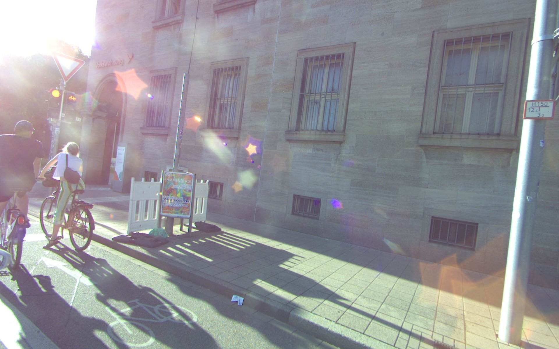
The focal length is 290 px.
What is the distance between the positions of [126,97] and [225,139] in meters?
6.10

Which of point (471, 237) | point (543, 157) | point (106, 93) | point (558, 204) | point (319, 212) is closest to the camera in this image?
point (543, 157)

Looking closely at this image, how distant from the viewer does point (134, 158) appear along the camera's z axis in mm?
11670

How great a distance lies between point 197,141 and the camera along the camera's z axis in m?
9.84

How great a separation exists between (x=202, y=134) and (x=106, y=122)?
24.9 feet

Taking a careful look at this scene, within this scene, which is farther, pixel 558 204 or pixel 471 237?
pixel 471 237

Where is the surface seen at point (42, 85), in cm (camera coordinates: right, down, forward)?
(-2871, -1127, 3461)

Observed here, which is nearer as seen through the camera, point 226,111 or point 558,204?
point 558,204

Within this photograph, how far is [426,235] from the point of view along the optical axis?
6.07 metres

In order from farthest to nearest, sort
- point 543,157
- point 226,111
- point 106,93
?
point 106,93 > point 226,111 > point 543,157

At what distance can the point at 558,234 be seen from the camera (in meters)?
5.03

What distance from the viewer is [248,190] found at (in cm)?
855

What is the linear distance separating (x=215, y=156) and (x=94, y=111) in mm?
8210

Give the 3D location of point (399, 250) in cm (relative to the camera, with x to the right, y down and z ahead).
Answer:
(263, 145, 633)

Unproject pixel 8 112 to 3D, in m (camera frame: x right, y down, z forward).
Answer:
(-30.31, -7.46, 32.00)

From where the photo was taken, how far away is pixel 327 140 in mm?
7224

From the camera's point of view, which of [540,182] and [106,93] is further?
[106,93]

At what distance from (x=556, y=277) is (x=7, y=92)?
150 feet

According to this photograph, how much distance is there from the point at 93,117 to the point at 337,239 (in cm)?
1289

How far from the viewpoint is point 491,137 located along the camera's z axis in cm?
548

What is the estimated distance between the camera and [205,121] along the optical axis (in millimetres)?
9615

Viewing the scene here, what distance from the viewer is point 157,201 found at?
5762 millimetres

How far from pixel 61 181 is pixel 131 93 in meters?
8.54
